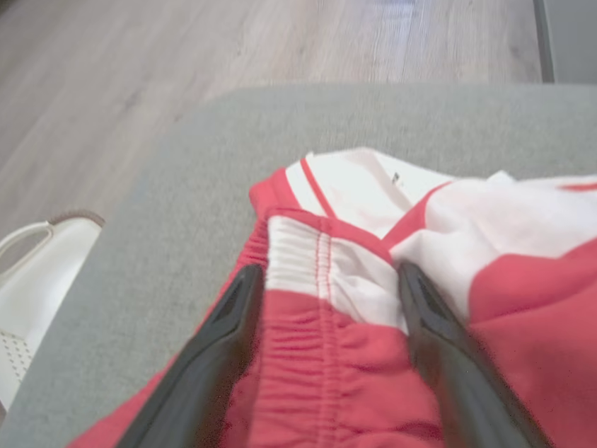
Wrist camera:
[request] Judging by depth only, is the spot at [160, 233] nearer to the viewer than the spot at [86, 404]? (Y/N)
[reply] N
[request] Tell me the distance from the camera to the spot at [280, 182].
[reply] Estimated at 18.5 centimetres.
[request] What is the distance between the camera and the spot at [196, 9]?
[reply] 110.9 centimetres, roughly.
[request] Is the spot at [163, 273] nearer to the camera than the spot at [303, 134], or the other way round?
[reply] The spot at [163, 273], I think.
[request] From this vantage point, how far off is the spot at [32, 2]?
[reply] I'd estimate 137.8 centimetres.
